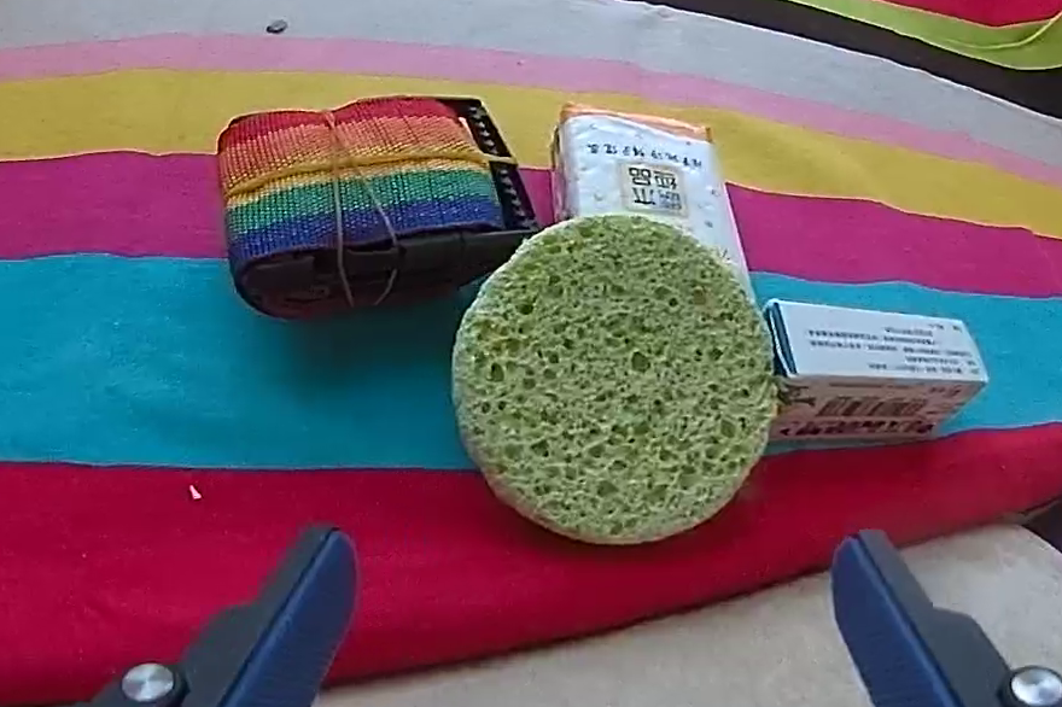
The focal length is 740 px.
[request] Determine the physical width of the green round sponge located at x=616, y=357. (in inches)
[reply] 3.0 inches
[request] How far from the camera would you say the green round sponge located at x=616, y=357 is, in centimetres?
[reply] 17.3 centimetres
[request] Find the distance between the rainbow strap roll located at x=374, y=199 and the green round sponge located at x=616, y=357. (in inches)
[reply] 2.7 inches
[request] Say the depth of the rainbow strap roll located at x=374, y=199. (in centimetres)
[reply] 17.2 centimetres
